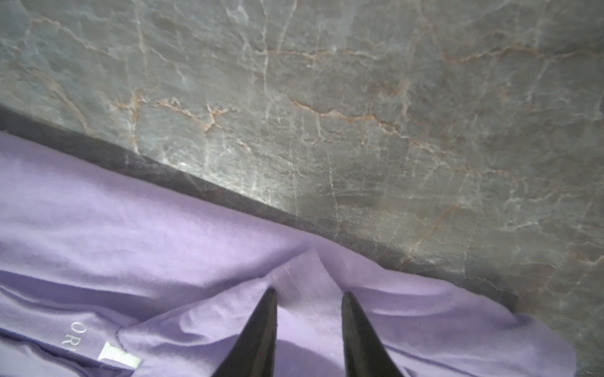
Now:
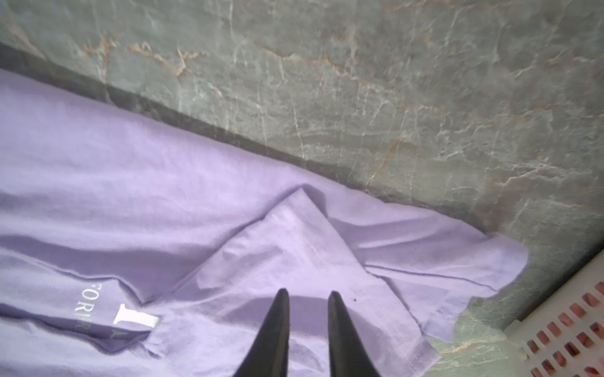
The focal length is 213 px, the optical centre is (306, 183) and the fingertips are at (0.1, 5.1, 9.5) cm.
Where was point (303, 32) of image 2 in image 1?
[346, 87]
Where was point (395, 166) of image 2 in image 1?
[447, 234]
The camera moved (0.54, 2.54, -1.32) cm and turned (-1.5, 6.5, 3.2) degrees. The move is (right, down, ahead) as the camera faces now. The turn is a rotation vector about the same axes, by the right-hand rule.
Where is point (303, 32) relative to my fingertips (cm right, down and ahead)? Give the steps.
In image 1: (346, 87)
Lens distortion: small, but non-square pixels can throw off triangulation
Depth by eye ≈ 9.3 cm
Right of the camera ≈ -0.1 cm
Down from the camera ≈ -6.1 cm
Offset = (right, down, depth) - fingertips = (-0.1, -6.1, 9.3) - (0.1, 5.1, 9.5) = (-0.2, -11.2, -0.2) cm
Between the fingers? no
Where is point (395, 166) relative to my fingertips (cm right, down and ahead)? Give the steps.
In image 1: (447, 234)
Lens distortion: small
With the camera's turn undone = (447, 234) rotated by (1.5, -6.5, -3.2) degrees = (416, 218)
Disparity in y = 218 - 166 = 52 px
Pixels from centre = 218 - 183 = 35 px
Depth = (focal length * move down - pixels from centre * move ahead) / disparity = (213 * 2.54 - 35 * (-1.32)) / 52 = (541.02 - (-46.2)) / 52 = 587.22 / 52 = 11.3 cm
Right of the camera = (x - centre x) * depth / focal length = (395 - 306) * 11.3 / 213 = 4.7 cm
Down from the camera = (y - centre y) * depth / focal length = (166 - 183) * 11.3 / 213 = -0.9 cm
Offset = (right, down, depth) - fingertips = (4.7, -0.9, 11.3) - (0.1, 5.1, 9.5) = (4.6, -6.0, 1.8) cm
Between the fingers? no
